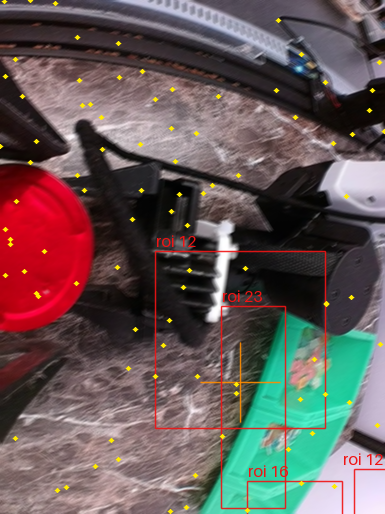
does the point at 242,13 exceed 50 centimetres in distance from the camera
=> No
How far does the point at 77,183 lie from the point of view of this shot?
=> 15.3 centimetres
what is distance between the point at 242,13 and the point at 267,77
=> 10.8 centimetres
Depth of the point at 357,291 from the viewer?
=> 15.0 centimetres
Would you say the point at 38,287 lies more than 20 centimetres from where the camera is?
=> No
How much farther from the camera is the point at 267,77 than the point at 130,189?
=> 15.7 centimetres
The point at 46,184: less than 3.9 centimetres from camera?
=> No
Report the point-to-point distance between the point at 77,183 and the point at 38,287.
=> 8.4 centimetres
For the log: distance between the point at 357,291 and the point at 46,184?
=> 17.4 centimetres
